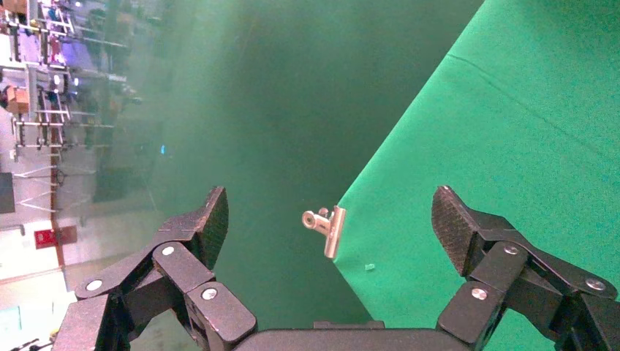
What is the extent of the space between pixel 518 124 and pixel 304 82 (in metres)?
0.285

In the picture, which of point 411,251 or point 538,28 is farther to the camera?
point 411,251

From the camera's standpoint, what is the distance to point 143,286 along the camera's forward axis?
0.314 ft

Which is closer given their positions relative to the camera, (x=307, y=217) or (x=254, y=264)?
(x=307, y=217)

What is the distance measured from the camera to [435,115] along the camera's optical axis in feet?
1.062

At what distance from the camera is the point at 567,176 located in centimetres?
25.3

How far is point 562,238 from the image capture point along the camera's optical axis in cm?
26.0

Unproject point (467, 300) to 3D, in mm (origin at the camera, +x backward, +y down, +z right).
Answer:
(-81, 31, 40)

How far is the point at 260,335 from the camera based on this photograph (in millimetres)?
72

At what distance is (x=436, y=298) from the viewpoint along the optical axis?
34.1 centimetres

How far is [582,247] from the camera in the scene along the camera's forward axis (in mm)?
251

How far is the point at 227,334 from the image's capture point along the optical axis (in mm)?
74

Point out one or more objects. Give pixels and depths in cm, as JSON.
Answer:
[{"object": "metal binder clip", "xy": [327, 228], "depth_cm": 43.9}]

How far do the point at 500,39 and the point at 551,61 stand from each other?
0.046 metres

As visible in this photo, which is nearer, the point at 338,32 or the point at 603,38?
the point at 603,38

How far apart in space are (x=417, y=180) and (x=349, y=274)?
162 millimetres

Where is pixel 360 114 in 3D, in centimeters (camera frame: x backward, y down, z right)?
(-39.6, -8.1, 6.2)

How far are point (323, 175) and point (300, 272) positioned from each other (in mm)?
175
